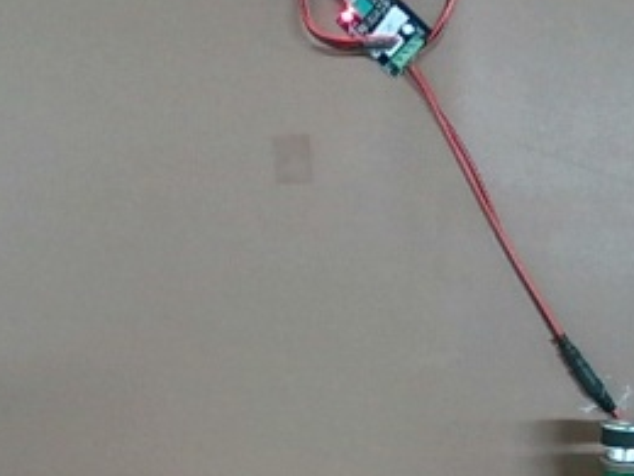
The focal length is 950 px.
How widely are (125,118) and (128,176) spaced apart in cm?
3.5

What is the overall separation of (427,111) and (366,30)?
0.197ft

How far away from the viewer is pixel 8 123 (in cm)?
58.3

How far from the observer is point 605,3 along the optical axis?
601 mm

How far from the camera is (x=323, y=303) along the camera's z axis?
59.3cm

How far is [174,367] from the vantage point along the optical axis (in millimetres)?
588

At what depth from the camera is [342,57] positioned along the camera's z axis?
593 mm

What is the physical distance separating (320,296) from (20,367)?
7.58 inches

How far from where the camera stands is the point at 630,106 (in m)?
0.602

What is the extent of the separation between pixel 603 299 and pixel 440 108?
15.8 cm

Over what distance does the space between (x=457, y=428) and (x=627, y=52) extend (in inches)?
10.01

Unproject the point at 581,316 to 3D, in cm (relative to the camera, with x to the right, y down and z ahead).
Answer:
(16.8, 5.0, 60.0)

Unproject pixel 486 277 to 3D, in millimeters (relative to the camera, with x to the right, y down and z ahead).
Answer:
(106, 26, 597)

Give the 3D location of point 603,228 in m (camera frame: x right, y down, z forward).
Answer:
(0.180, -0.005, 0.601)

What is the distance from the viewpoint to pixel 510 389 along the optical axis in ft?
1.962

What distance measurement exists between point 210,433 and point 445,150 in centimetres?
22.9

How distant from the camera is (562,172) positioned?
600 mm

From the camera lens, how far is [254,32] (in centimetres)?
59.1
